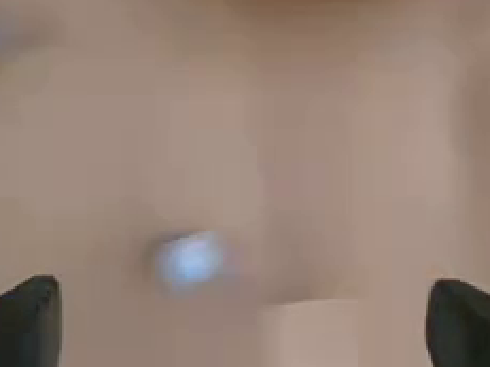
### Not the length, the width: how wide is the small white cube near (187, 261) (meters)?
approx. 0.027 metres

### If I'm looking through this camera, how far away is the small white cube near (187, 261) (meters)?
approx. 0.284 metres

